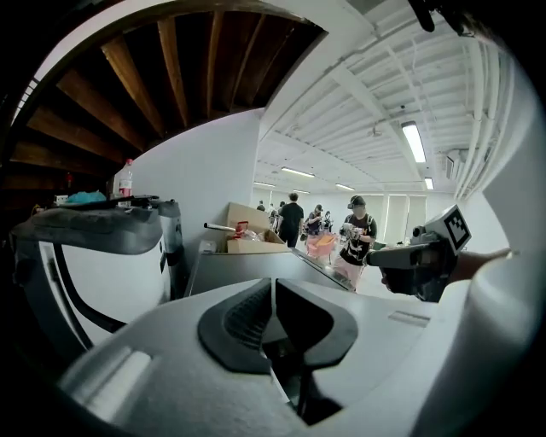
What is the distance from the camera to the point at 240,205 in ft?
5.491

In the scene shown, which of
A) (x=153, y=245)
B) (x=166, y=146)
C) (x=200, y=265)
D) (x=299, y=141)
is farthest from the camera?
(x=299, y=141)

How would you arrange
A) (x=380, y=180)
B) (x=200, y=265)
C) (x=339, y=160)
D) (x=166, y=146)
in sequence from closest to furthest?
(x=200, y=265) → (x=166, y=146) → (x=339, y=160) → (x=380, y=180)

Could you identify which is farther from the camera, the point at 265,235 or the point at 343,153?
the point at 343,153

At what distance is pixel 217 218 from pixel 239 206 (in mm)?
314

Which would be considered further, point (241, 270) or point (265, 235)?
point (265, 235)

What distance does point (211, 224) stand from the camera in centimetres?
88.1

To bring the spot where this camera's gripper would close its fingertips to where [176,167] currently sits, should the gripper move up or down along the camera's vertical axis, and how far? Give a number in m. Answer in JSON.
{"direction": "up", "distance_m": 0.623}

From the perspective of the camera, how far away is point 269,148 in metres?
3.214

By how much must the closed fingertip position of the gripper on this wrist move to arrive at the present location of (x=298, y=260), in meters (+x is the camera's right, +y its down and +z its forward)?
(0.144, 0.208, 0.619)

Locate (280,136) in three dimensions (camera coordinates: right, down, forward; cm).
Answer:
(16.5, -167.9, 243.7)

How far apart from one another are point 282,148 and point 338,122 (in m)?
1.552

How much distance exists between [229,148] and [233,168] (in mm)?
272

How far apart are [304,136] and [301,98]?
134.5 cm

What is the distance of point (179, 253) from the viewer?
103.0cm

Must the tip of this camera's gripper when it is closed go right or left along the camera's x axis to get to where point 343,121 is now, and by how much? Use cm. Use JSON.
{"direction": "right", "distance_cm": 114.6}

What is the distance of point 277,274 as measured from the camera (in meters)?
0.551

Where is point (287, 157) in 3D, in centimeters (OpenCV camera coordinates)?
(46.1, -175.1, 361.2)

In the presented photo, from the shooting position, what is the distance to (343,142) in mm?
2296

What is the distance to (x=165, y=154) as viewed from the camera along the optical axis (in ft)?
3.808

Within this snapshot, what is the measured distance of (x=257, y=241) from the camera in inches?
41.19

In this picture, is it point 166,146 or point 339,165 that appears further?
point 339,165

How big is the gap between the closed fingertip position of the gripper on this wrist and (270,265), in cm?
55.8

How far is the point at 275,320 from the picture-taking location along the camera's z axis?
0.289 metres

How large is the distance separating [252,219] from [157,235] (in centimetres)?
124.8

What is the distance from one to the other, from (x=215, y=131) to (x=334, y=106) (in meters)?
1.673

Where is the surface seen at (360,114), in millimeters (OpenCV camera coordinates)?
(1297, -1500, 1381)
